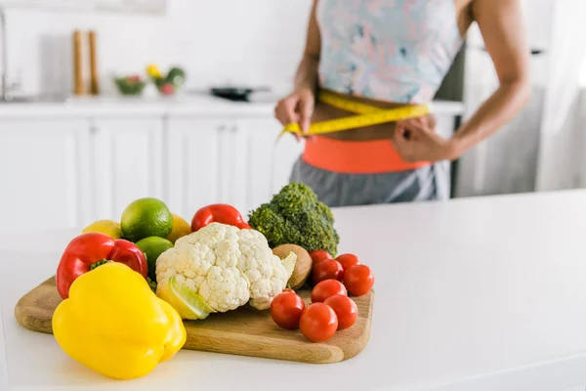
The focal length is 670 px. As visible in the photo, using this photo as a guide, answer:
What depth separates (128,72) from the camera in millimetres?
3678

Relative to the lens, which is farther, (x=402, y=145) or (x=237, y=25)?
(x=237, y=25)

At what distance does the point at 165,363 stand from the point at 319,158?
3.45ft

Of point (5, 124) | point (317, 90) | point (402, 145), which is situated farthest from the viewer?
point (5, 124)

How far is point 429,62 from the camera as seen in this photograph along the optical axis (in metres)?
1.67

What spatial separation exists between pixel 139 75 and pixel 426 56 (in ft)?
7.25

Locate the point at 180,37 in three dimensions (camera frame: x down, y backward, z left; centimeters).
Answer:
(-89, -374, 63)

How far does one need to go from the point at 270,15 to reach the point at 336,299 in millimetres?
3252

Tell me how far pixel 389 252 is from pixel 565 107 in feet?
9.69

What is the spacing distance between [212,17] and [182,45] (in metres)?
0.24

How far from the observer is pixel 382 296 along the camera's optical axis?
104 centimetres

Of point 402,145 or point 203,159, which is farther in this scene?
point 203,159

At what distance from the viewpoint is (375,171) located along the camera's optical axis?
1715mm

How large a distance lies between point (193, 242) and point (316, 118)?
3.18ft

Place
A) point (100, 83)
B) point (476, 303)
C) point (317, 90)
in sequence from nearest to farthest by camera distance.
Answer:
point (476, 303), point (317, 90), point (100, 83)

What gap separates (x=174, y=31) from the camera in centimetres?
373

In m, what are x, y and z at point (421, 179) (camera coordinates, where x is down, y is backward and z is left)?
(-0.04, -1.76, -0.34)

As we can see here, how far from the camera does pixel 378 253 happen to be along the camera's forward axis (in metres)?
1.28

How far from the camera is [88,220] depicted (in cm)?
312

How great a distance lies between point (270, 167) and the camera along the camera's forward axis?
3416 mm

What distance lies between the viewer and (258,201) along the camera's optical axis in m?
3.46

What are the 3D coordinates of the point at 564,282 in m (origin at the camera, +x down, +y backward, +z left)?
(0.15, -1.13, -0.46)

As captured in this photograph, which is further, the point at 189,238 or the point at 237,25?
the point at 237,25
